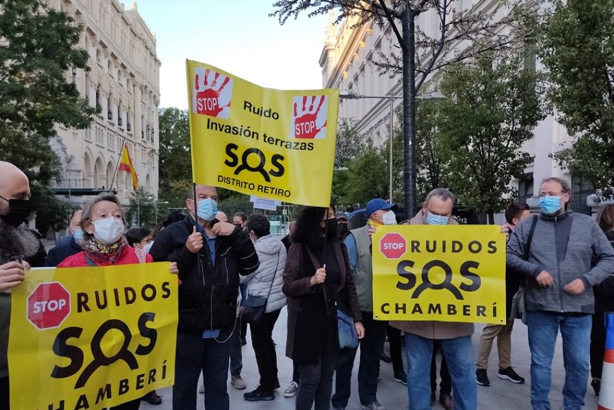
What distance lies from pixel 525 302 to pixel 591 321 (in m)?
0.52

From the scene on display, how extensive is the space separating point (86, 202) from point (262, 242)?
2217mm

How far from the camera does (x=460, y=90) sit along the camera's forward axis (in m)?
13.2

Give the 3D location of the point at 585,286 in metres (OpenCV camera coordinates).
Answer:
(2.26, 0.66, 3.94)

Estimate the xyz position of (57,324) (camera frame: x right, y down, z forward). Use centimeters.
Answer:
(-140, 67, 273)

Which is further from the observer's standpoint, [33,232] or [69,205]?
[69,205]

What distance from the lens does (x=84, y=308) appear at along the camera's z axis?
2863mm

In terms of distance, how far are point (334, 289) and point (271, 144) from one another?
50.5 inches

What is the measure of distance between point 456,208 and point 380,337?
8976mm

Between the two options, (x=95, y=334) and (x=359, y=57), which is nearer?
(x=95, y=334)

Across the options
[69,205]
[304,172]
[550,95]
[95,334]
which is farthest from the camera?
[69,205]

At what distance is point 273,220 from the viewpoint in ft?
127

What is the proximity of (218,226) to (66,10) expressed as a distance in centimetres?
4515

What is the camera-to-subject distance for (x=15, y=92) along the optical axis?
14.0m

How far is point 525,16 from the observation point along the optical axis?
32.0ft

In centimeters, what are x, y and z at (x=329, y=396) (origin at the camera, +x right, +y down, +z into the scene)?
(18, 155, 392)

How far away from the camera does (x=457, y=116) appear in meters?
13.2

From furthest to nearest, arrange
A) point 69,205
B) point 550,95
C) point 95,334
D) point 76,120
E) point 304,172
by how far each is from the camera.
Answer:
point 69,205 > point 76,120 > point 550,95 > point 304,172 > point 95,334

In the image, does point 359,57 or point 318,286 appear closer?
point 318,286

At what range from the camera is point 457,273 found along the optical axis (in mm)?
4043

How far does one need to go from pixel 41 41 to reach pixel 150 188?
53.0 m

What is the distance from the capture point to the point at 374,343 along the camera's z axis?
4.63 metres

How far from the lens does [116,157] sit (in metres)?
54.5
